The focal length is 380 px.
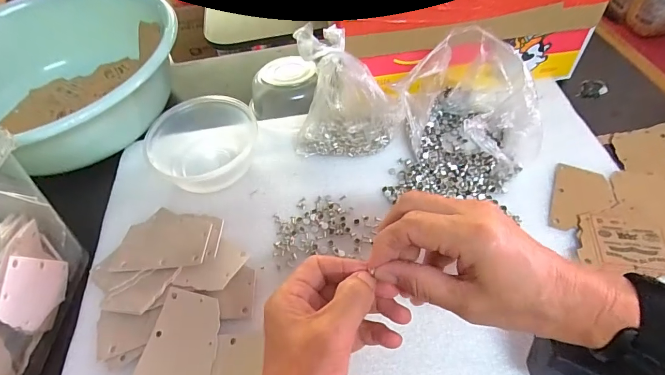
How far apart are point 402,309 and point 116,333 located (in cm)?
22.8

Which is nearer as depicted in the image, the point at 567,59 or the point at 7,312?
the point at 7,312

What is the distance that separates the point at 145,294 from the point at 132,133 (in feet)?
0.72

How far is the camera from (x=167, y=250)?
1.085 feet

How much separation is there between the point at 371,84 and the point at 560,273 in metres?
0.21

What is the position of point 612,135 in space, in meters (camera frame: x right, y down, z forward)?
(0.306, -0.056, 0.413)

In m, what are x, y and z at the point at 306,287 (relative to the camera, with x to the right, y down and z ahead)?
(-0.017, 0.067, 0.253)

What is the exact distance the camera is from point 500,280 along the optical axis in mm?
211

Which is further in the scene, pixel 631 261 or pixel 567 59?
pixel 567 59

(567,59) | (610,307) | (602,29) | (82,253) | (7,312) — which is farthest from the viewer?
(602,29)

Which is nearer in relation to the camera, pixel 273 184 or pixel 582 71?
pixel 273 184

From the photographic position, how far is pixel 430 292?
0.769 ft

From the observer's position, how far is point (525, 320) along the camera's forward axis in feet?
0.70

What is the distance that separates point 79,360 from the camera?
30.0 centimetres

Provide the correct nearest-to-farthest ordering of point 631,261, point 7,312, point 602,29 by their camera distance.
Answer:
1. point 7,312
2. point 631,261
3. point 602,29

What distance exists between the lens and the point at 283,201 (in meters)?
0.38

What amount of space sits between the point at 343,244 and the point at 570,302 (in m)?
0.18

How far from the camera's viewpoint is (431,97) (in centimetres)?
36.7

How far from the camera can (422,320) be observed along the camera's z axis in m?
0.30

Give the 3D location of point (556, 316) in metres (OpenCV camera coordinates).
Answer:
(0.125, 0.072, 0.211)

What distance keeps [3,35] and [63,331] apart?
40.6 centimetres

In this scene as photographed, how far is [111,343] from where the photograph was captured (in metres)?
0.30

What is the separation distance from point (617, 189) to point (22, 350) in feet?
1.78
